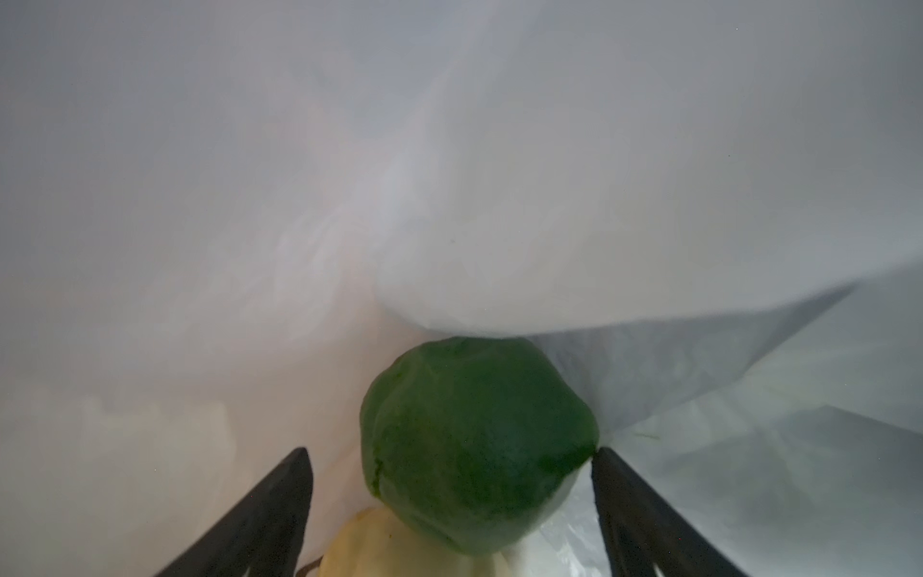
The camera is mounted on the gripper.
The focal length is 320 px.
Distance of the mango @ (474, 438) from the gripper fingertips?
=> 0.5 in.
